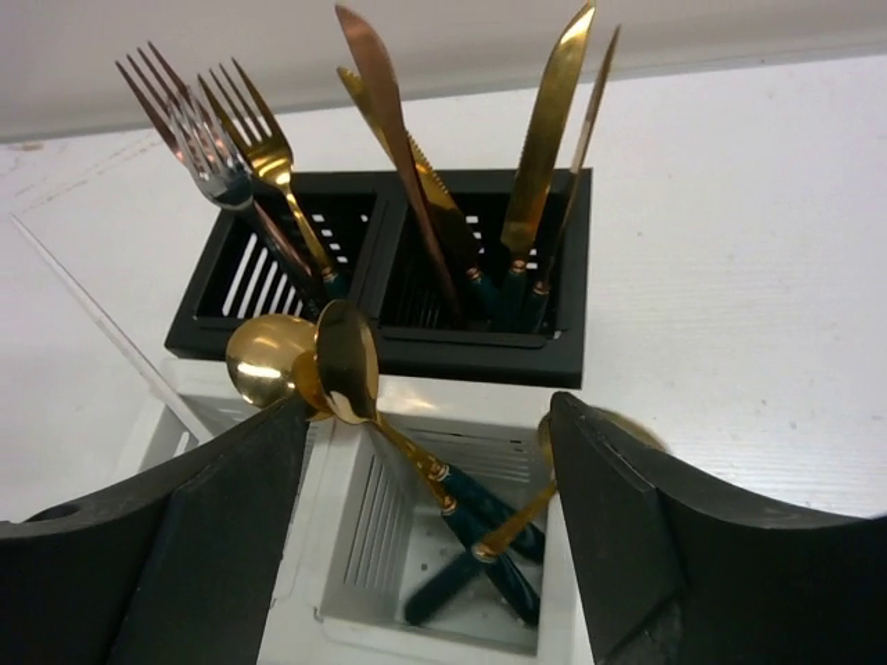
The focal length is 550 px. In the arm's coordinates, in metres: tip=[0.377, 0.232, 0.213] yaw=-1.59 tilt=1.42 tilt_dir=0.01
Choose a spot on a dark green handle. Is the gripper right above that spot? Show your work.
Dark green handle: at (469, 492)
Where the gripper would land: (479, 499)
Offset right in the image ≈ -0.004 m
Offset up in the image ≈ 0.003 m
Image right, in the arm's axes = (cos(yaw), sin(yaw)) = (cos(-1.59), sin(-1.59)) = (-0.019, -1.000)
Image up, in the arm's axes = (-sin(yaw), cos(yaw)) = (1.000, -0.019)
Move = offset right · image right + offset up · image up = -0.004 · (-0.019, -1.000) + 0.003 · (1.000, -0.019) = (0.003, 0.004) m
Target = tip + move = (0.377, 0.232) + (0.003, 0.004) = (0.380, 0.236) m
Length of the move = √(0.003² + 0.004²) = 0.005 m
Lined up (within 0.02 m)? 0.005 < 0.02, so yes
